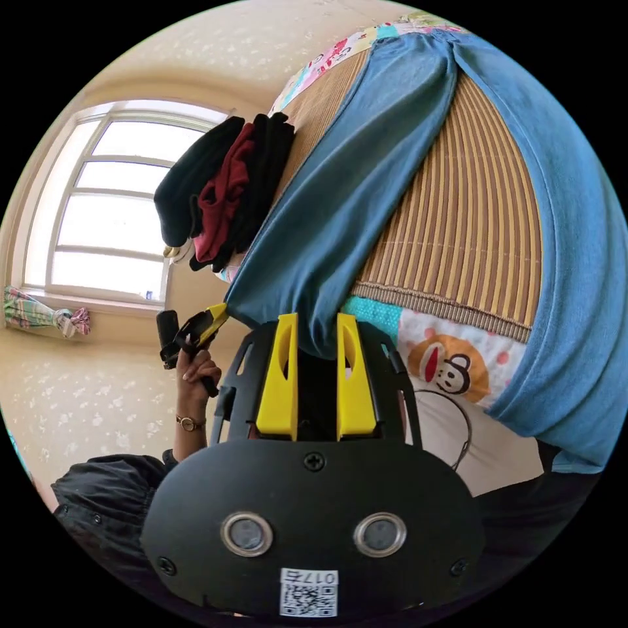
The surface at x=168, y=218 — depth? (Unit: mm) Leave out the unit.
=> 353
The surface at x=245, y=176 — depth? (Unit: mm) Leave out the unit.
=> 362
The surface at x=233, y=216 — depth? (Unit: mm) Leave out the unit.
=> 413
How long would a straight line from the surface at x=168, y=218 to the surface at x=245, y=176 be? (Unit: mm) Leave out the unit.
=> 234
